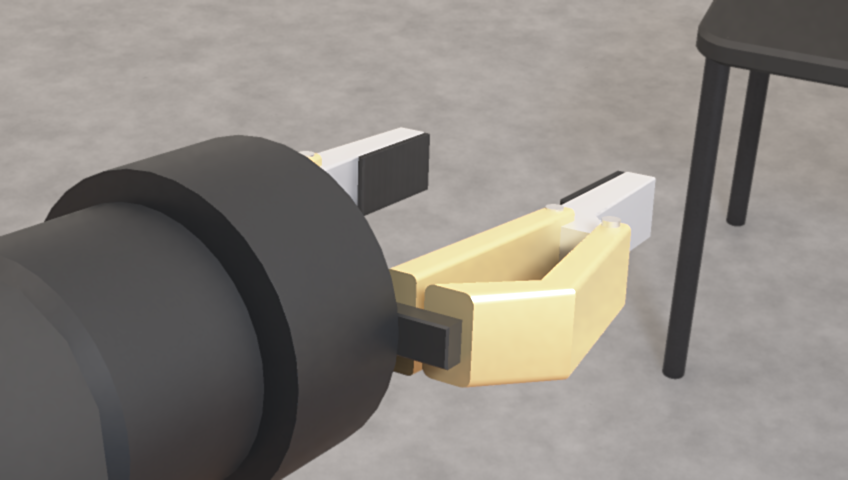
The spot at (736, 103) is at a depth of 8 feet.
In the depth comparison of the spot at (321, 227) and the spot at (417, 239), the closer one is the spot at (321, 227).
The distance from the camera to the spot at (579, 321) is 1 foot.
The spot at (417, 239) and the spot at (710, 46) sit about 2 feet from each other.
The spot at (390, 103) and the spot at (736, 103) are 2 feet apart.
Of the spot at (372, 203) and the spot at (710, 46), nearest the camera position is the spot at (372, 203).
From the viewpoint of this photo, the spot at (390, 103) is 8 feet away.
